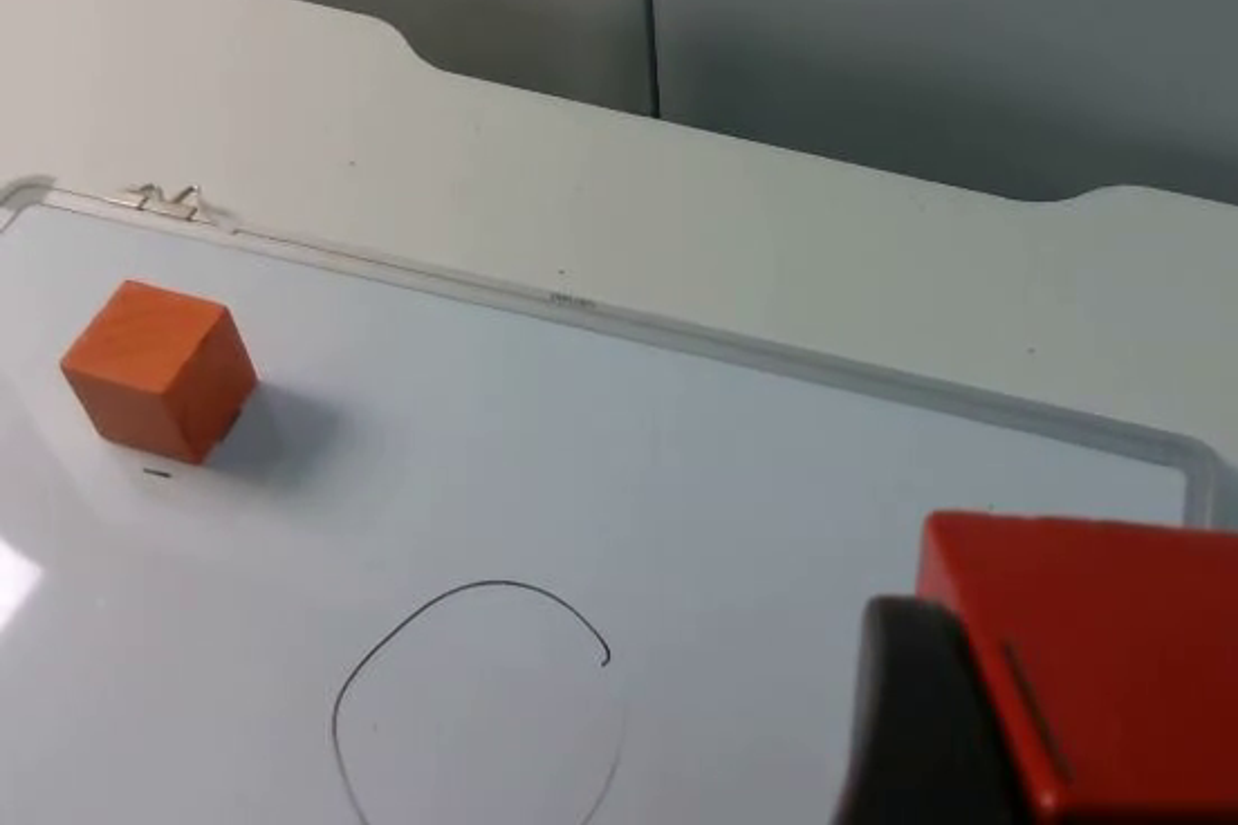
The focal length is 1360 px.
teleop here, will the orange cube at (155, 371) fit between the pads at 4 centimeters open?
no
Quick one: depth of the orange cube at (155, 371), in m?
0.55 meters
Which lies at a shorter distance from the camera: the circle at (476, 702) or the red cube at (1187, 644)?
the red cube
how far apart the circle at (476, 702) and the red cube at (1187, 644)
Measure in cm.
43 centimeters
